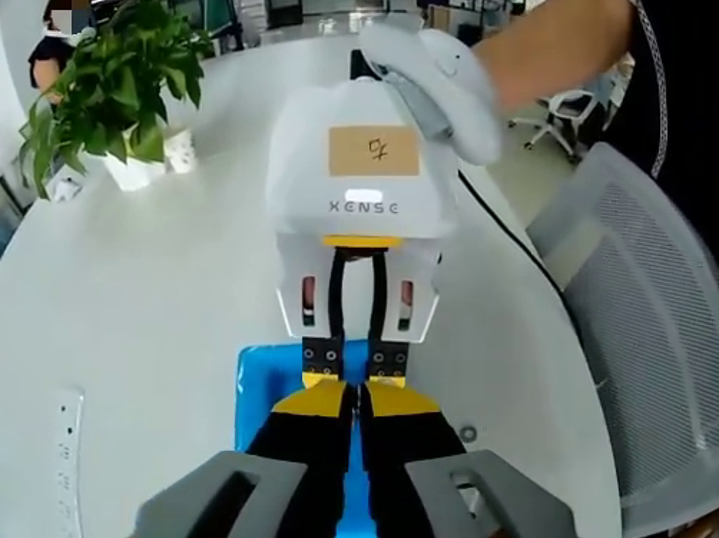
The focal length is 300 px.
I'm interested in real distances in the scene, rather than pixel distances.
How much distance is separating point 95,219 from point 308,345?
0.548 meters

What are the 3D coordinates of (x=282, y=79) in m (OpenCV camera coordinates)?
(-0.229, -0.565, 0.756)

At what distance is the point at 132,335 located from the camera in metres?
0.276

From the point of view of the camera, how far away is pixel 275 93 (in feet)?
2.219

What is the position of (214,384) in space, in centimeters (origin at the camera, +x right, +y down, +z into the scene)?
(-13.8, 11.3, 25.1)

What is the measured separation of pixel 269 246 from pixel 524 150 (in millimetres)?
2053

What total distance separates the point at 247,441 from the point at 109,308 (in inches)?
10.93

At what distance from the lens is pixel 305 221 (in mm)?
88

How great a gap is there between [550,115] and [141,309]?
2.461 meters

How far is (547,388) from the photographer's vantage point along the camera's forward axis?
237 millimetres

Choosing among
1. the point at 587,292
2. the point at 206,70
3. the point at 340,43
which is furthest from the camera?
the point at 340,43

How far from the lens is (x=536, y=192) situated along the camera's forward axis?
4.915 feet

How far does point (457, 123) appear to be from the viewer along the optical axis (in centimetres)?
8.4

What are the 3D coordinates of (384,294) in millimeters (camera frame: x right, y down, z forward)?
(13, 13, 157)

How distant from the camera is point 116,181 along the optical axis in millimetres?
428

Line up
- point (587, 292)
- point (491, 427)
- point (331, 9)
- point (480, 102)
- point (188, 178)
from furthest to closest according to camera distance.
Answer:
point (331, 9) > point (188, 178) > point (587, 292) > point (491, 427) > point (480, 102)

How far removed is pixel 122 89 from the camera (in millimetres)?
249

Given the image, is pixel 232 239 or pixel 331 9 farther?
pixel 331 9

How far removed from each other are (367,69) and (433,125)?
4.5 centimetres

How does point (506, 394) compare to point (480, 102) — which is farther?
point (506, 394)

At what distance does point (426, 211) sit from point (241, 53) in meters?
1.580

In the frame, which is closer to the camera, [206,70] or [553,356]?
[553,356]

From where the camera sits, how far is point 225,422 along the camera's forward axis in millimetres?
229
